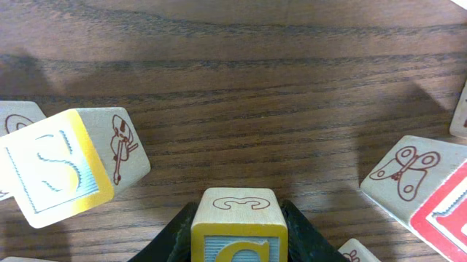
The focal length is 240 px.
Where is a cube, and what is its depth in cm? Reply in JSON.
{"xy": [238, 226], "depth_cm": 7.4}
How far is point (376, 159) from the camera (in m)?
0.10
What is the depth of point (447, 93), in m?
0.09
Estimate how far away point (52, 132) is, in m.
0.07
